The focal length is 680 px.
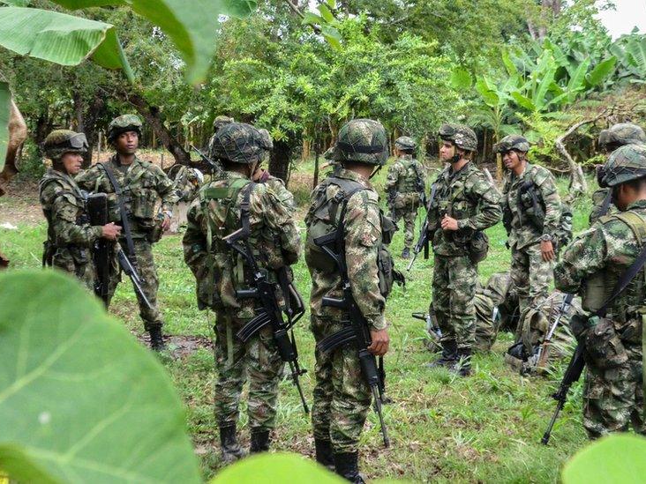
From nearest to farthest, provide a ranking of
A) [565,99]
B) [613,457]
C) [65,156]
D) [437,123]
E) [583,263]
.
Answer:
[613,457], [583,263], [65,156], [437,123], [565,99]

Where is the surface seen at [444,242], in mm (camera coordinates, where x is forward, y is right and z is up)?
(5421, 971, 0)

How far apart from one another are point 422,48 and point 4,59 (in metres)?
6.17

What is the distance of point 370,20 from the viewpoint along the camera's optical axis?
455 inches

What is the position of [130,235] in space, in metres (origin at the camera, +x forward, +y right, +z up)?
(5.14, -1.45, 0.05)

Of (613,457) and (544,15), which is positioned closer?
(613,457)

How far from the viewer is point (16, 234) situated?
28.9 ft

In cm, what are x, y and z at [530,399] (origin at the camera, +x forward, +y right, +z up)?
(472, 145, -110)

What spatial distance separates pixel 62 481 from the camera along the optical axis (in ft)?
0.89

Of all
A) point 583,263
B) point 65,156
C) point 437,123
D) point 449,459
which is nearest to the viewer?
point 583,263

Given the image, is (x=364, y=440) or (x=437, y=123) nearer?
(x=364, y=440)

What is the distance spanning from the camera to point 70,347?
0.30 metres

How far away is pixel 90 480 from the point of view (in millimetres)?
276

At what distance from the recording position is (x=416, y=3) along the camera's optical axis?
1143cm

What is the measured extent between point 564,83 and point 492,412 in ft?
39.5

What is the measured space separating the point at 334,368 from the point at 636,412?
152 cm

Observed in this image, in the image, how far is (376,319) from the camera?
331 cm

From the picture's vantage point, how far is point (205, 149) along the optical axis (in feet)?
40.5

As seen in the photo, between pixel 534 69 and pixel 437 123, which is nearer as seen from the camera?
pixel 437 123

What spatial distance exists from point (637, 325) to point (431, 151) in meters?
15.4

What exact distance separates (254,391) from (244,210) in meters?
1.00

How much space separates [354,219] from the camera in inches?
128

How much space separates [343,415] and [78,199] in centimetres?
255
